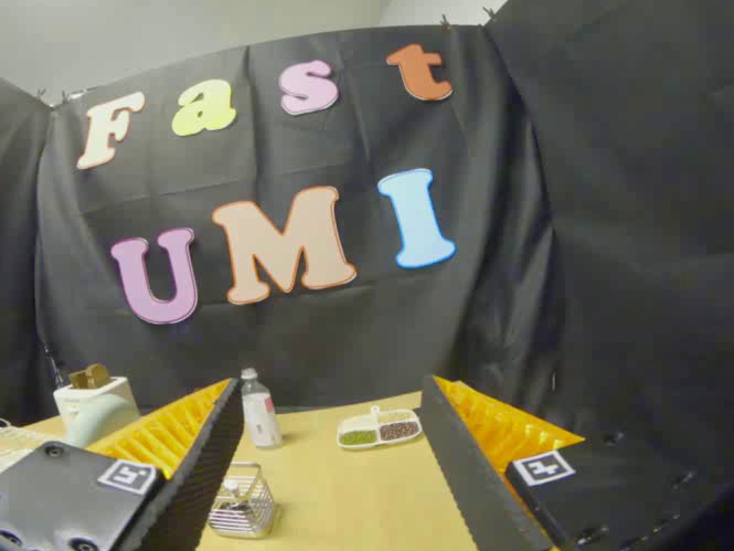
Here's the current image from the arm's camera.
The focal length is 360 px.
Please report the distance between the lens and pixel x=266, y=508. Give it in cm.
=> approximately 36 cm
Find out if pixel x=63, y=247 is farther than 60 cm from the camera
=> yes
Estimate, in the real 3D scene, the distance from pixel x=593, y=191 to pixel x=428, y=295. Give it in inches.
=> approximately 20 in
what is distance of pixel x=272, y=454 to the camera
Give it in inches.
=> approximately 22 in
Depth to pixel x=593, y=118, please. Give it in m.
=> approximately 0.68 m
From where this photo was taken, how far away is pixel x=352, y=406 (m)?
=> approximately 0.76 m
